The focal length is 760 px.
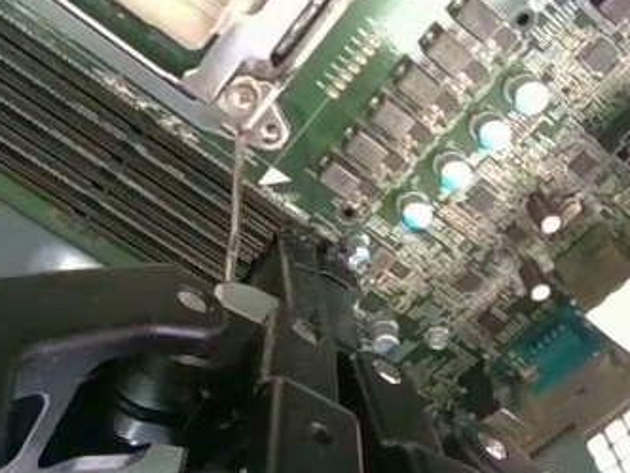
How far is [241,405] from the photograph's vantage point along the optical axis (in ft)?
0.343

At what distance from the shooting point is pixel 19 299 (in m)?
0.089

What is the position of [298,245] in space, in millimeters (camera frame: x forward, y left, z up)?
(156, 4, -2)

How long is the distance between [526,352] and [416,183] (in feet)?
0.222

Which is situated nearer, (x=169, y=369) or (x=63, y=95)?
(x=169, y=369)

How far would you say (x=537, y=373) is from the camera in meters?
0.237

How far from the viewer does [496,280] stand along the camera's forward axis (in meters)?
0.230

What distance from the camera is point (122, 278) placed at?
10.5cm

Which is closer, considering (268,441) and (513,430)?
(268,441)

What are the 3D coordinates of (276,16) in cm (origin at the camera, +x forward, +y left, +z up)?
(18.6, 1.0, 5.2)

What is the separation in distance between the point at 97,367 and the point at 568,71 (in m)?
0.149

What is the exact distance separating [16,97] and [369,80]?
92mm

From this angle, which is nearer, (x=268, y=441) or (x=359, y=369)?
(x=268, y=441)

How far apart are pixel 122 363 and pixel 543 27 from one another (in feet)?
0.467

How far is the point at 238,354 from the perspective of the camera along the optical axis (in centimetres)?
11.4

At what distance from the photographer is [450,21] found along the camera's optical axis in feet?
0.637

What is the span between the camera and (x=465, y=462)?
0.111 metres

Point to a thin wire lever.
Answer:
[236,208]
